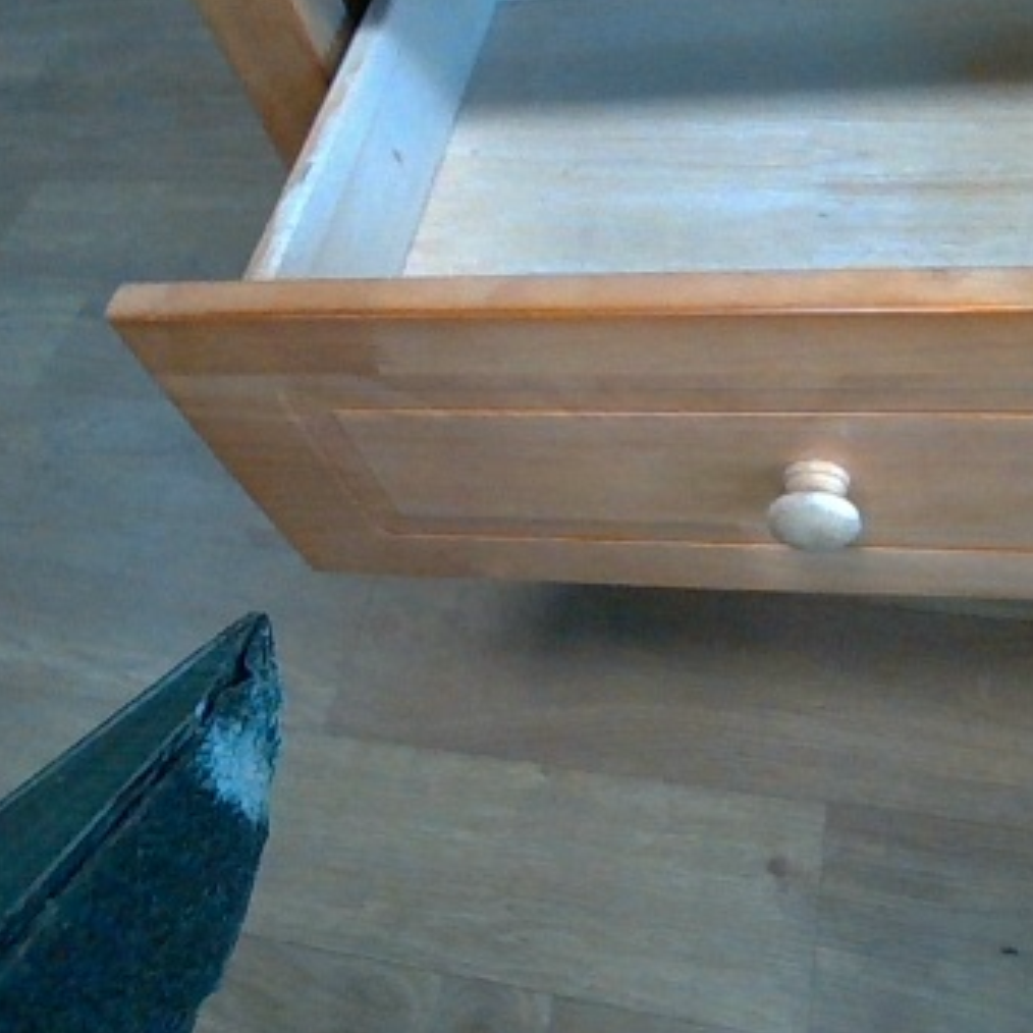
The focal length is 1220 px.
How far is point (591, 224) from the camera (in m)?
0.460
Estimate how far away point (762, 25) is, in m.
0.509
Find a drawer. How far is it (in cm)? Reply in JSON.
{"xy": [563, 313], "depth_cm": 29.4}
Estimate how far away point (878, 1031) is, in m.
0.543
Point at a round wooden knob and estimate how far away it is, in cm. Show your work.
Location: (814, 518)
Opposite edges: (771, 507), (854, 507)
Size in the image = 854 − 771 = 83 px
Real size ≈ 2.2 cm
Distance from the camera = focal length × real size / size in the image = 1220 × 2.2 / 83 = 32.3 cm
